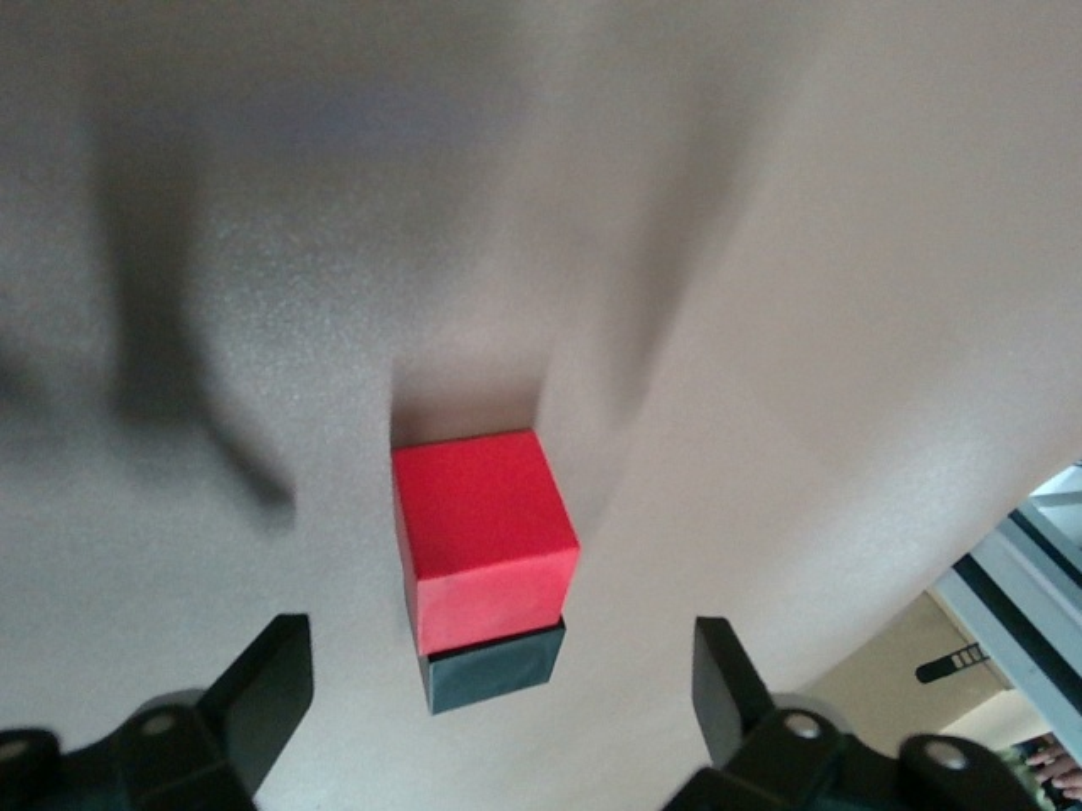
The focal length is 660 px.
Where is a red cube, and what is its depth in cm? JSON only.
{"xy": [486, 533], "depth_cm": 13.3}
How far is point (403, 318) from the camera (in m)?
0.118
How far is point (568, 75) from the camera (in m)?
0.097
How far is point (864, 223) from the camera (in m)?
0.136
